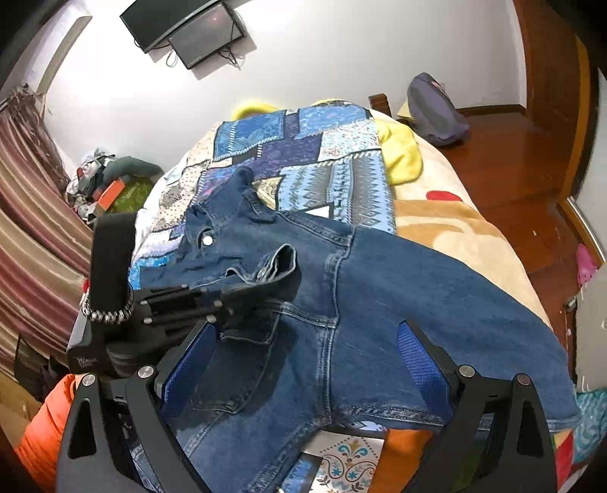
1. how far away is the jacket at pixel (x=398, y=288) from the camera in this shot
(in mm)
Roughly 199 mm.
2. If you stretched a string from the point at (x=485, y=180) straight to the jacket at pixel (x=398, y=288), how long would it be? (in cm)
Roughly 115 cm.
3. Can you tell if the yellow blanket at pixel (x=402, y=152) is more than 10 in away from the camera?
Yes.
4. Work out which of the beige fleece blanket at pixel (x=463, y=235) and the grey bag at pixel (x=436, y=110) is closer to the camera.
The beige fleece blanket.
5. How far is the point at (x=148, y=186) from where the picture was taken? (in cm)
Roughly 153 cm.
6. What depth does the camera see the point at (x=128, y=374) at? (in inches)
Roughly 4 in.
